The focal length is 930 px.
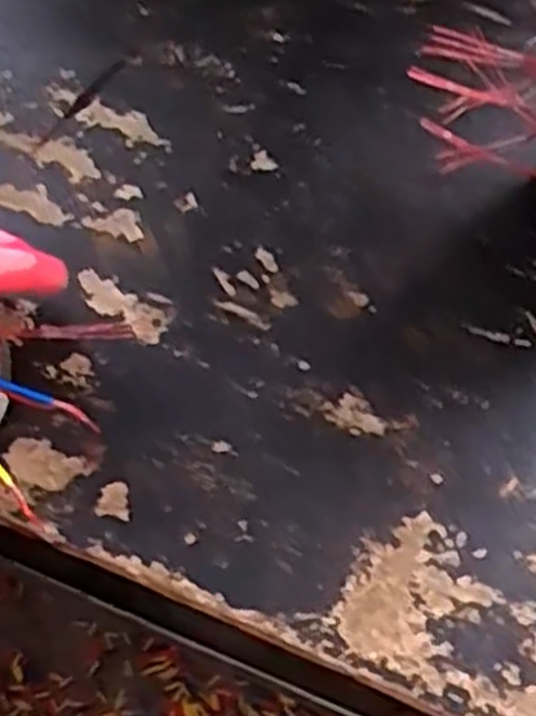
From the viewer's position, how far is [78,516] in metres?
0.360

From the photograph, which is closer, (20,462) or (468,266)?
(20,462)

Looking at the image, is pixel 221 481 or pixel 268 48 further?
pixel 268 48

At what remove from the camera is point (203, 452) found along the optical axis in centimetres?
37.3

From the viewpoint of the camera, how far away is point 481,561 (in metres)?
0.363

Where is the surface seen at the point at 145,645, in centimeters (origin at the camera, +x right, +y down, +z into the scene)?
(-11.7, 27.5, 88.2)

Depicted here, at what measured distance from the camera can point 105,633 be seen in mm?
884

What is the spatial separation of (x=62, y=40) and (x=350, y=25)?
0.145 metres

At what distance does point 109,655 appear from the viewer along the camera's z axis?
0.878 metres

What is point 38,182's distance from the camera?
42.4 centimetres

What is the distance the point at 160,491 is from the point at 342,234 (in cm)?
14.3

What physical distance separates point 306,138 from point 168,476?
17.4cm

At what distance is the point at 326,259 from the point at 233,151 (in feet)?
0.225

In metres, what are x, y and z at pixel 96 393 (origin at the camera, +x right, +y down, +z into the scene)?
(-0.071, 0.015, 0.383)

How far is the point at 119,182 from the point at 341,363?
13.2 centimetres

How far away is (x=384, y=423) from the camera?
1.256 feet

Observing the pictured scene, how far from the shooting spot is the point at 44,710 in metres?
0.861

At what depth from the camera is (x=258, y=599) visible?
351 millimetres

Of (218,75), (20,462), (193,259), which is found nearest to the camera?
(20,462)

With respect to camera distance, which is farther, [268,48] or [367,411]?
[268,48]

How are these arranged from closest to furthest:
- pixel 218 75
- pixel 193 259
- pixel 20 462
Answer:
pixel 20 462 → pixel 193 259 → pixel 218 75

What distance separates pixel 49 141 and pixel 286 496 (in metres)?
0.202

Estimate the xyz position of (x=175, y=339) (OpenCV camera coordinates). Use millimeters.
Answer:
(-40, -8, 393)
